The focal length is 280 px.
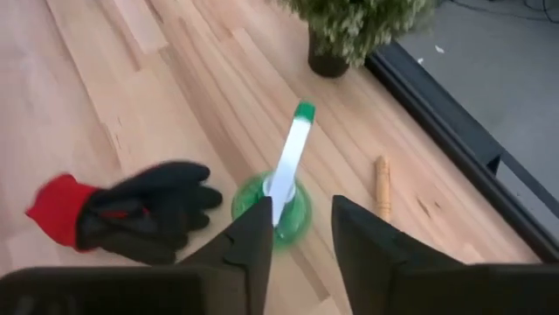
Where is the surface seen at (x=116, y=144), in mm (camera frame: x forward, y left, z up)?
(365, 207, 19)

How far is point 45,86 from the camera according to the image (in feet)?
1.284

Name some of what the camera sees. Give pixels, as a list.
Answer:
- bottle [276, 197]

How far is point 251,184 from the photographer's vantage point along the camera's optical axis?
29.5 centimetres

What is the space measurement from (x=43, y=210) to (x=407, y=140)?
44.8 cm

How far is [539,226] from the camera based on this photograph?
1.154ft

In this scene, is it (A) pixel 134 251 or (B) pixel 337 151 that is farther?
(B) pixel 337 151

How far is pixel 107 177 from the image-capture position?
34.6 centimetres

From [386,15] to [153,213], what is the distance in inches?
12.58

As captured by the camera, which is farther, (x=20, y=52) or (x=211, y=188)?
(x=20, y=52)

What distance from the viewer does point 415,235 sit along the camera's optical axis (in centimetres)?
35.3

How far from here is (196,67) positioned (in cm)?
42.8

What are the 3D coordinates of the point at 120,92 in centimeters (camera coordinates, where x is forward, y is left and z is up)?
(39.9, 22.1, 9.5)

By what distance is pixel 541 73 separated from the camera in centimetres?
168.8

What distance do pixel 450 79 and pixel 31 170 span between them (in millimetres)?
1875

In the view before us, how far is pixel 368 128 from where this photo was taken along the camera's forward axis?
412 millimetres

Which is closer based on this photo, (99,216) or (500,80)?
(99,216)

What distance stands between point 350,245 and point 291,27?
46.8 centimetres
